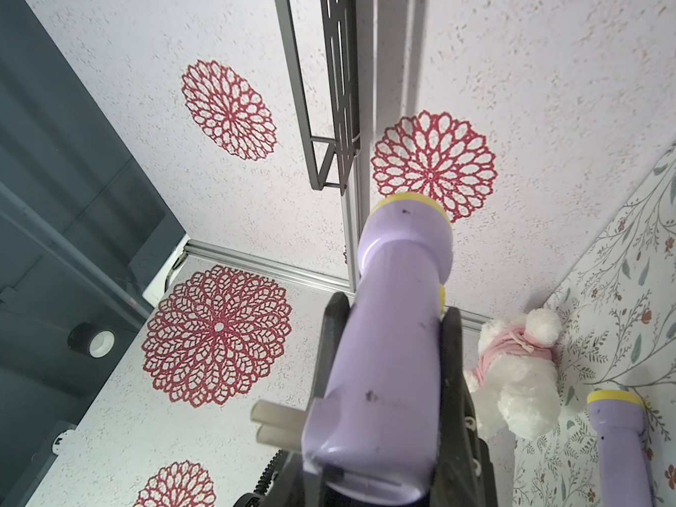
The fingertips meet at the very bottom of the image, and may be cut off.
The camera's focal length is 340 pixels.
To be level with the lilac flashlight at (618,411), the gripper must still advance 0.186 metres.
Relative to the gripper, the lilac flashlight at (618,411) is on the right.
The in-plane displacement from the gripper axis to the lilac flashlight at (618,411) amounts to 0.244 metres to the right and 0.158 metres down.
